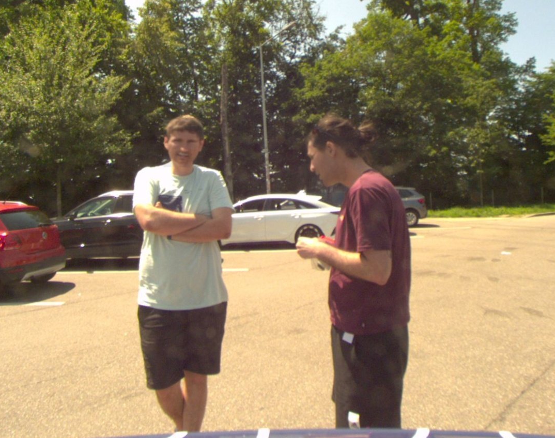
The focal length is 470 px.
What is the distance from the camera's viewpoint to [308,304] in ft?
5.97

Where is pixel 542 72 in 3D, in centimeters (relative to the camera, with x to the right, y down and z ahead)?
(2407, -1345, 4291)

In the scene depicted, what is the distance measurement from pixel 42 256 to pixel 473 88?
2335 centimetres

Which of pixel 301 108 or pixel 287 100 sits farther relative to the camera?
pixel 287 100

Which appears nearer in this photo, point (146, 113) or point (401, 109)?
point (146, 113)

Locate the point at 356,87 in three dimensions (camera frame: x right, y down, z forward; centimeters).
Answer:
(524, -881, 3120)

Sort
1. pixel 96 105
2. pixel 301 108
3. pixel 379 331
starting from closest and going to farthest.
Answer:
1. pixel 379 331
2. pixel 96 105
3. pixel 301 108

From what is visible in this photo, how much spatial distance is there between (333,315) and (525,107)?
39200mm

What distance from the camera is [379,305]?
1694 mm

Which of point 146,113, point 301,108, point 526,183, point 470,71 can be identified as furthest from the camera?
point 526,183

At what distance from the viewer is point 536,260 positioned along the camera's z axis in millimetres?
10092

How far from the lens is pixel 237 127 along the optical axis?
1066 inches

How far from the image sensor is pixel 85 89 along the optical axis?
1858 cm

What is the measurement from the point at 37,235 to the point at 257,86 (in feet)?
74.1

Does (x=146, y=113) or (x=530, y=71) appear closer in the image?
(x=146, y=113)

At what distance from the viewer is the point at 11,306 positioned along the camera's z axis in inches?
283

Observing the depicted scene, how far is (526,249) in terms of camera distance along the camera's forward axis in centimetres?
1179

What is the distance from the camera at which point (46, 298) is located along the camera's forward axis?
25.2 feet

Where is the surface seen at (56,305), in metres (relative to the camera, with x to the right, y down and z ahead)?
(-3.39, 1.31, 7.19)

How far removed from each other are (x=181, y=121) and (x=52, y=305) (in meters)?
17.6

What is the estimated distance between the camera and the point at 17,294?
26.2 ft

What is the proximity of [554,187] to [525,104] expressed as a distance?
6477 mm

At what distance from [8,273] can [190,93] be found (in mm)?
23637
